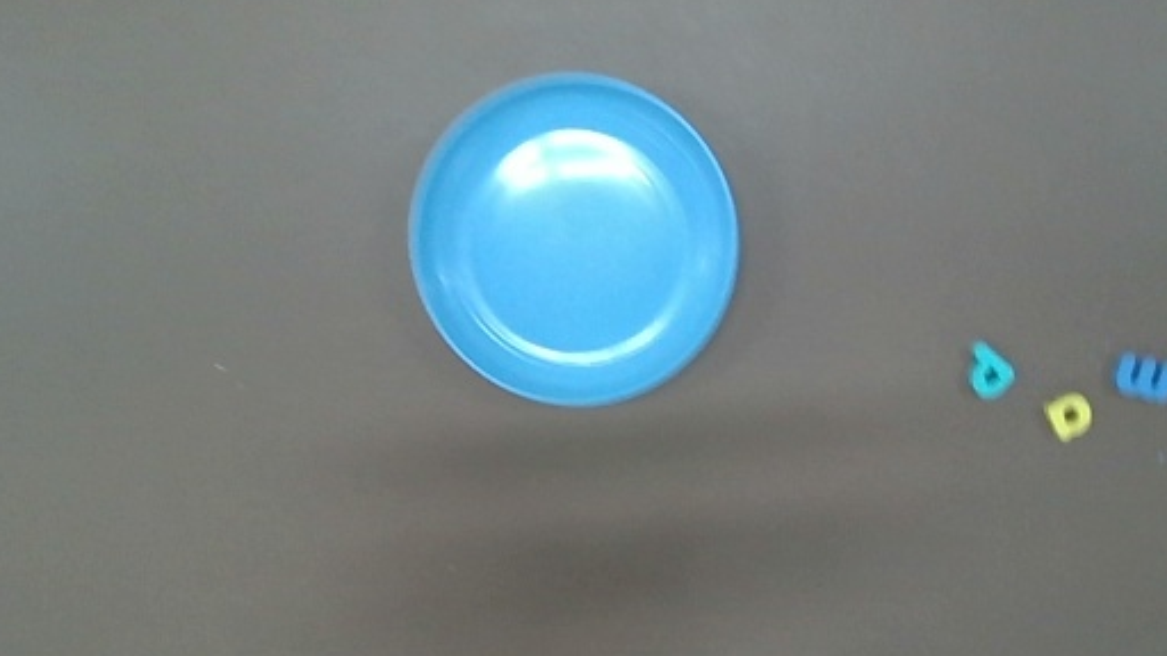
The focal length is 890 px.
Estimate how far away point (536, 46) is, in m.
0.537
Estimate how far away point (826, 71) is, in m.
0.535
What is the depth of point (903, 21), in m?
0.529
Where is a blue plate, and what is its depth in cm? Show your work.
Location: (575, 242)
Edge pixels: (574, 74), (574, 404)
Size in pixels = 404 − 74 = 330 px
Actual size ≈ 19.7 cm
Depth = focal length × actual size / size in pixels = 890 × 19.7 / 330 = 53.1 cm
